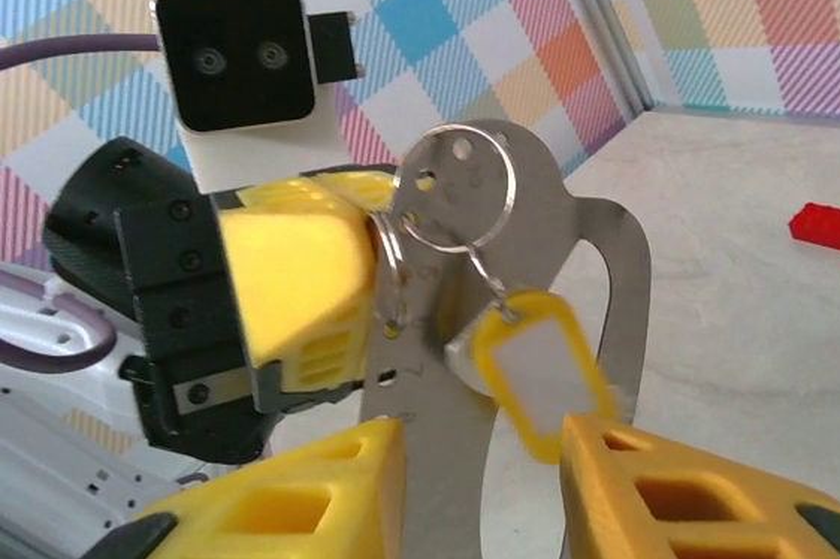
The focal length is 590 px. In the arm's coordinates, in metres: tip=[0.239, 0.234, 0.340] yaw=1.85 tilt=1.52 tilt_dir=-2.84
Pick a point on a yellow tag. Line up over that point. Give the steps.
Yellow tag: pixel (546, 368)
Going straight down, the gripper lands: below the image
Offset right in the image ≈ 0.008 m
Offset up in the image ≈ 0.027 m
Image right, in the arm's axes = (cos(yaw), sin(yaw)) = (cos(1.85), sin(1.85)) = (-0.276, 0.961)
Image up, in the arm's axes = (-sin(yaw), cos(yaw)) = (-0.961, -0.276)
Move = offset right × image right + offset up × image up = 0.008 × (-0.276, 0.961) + 0.027 × (-0.961, -0.276) = (-0.028, 0.000) m
Target = tip + move = (0.239, 0.234) + (-0.028, 0.000) = (0.211, 0.234) m
Distance to move = √((-0.028)² + 0.000²) = 0.028 m
Lined up before the move (within 0.02 m)? 0.028 ≥ 0.02, so no
